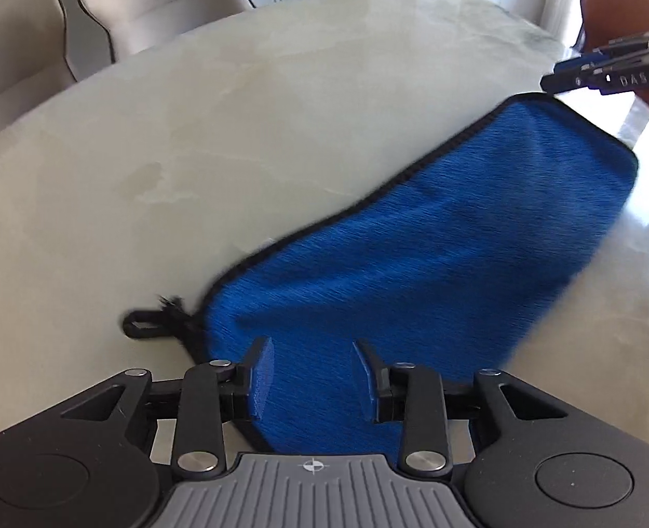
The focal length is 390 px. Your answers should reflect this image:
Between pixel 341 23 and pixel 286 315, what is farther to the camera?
pixel 341 23

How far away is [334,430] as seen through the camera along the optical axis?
0.597ft

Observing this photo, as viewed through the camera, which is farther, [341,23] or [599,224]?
[341,23]

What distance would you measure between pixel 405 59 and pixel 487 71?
91 mm

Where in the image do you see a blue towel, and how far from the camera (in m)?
[419,238], 0.234 m

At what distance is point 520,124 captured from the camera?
286 millimetres

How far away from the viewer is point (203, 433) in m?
0.07

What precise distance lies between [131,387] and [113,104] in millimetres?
383

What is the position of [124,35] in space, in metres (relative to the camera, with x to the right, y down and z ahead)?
(-0.498, -0.573, 0.758)

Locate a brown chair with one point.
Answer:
(632,4)

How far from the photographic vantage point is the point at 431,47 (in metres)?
0.38

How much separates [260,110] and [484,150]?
194 mm

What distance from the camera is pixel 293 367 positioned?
0.20 m

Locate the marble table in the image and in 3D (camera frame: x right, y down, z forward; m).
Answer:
(154, 123), at (-0.160, -0.132, 0.327)

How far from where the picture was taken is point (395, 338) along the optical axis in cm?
20.4

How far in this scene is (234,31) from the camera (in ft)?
1.36

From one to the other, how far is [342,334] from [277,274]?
0.05 m

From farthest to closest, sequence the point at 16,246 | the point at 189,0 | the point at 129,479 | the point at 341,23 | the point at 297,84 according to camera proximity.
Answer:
the point at 189,0
the point at 341,23
the point at 297,84
the point at 16,246
the point at 129,479

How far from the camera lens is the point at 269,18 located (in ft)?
1.41

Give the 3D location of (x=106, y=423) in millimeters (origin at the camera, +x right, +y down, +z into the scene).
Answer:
(-45, 33, 66)
